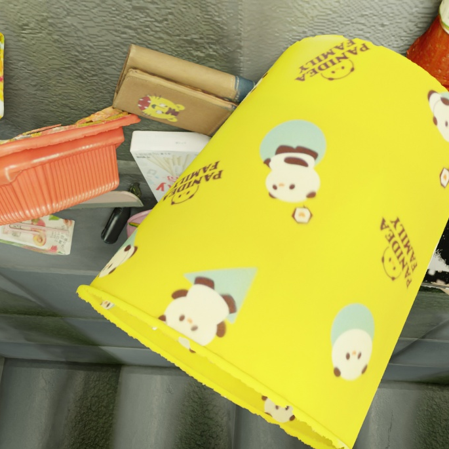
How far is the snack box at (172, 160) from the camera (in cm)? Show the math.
Edge pixels: (130, 141), (209, 141)
Real span ≈ 9.1 cm
Apparent span = 209 - 130 = 79 px
Focal length ≈ 600 px
Distance = focal length · real span / apparent span = 600 · 9.1 / 79 = 69.1 cm
